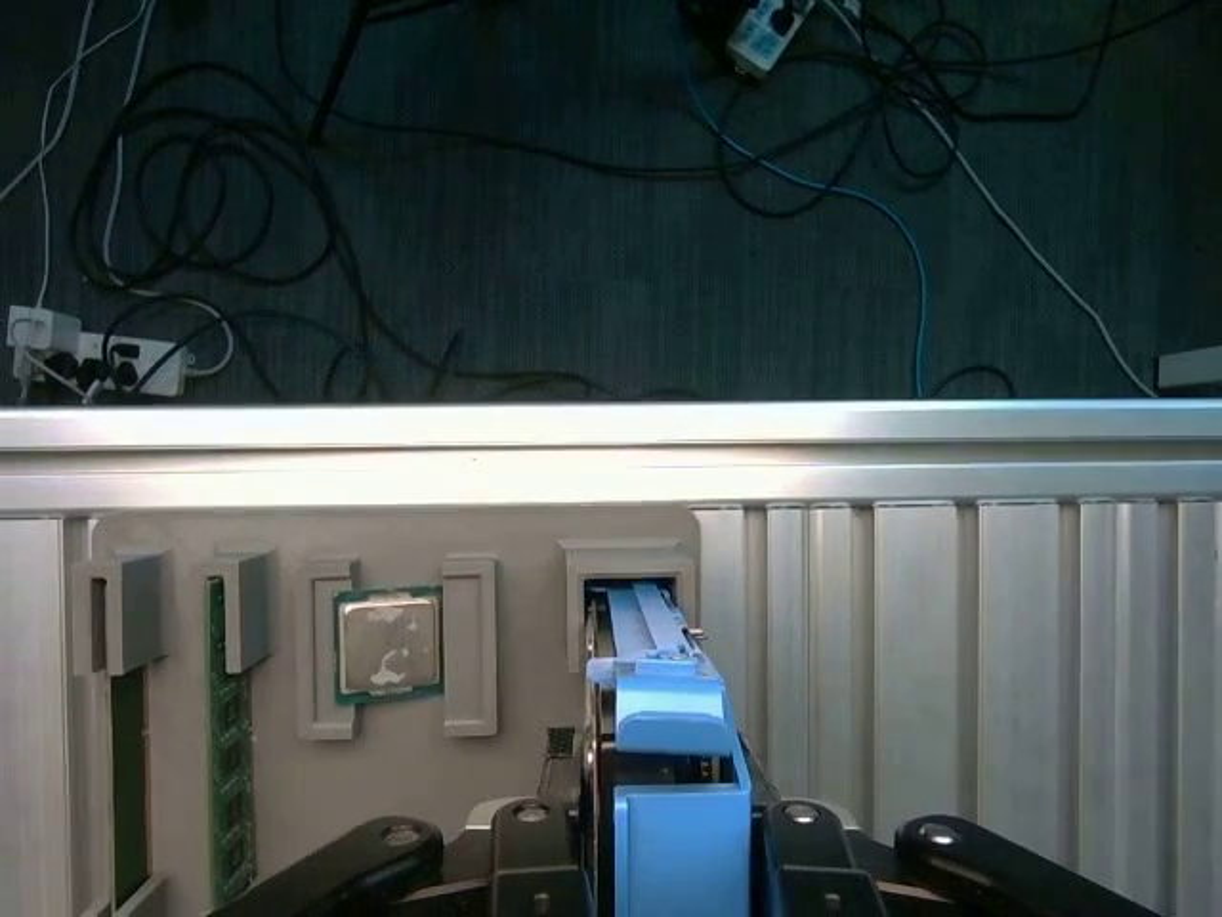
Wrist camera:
Is it correct to say that the processor chip @ (388, 640) sits farther from the camera than the disk?
yes
If crop_x is updated from the processor chip @ (388, 640)'s center x to the disk's center x, does the crop move toward the left or right?
right
If the photo is flipped horizontally, on which side of the disk would the processor chip @ (388, 640) appear: right or left?
right
Is the sign of range_to(the processor chip @ (388, 640)) minus range_to(the disk) negative or positive?
positive
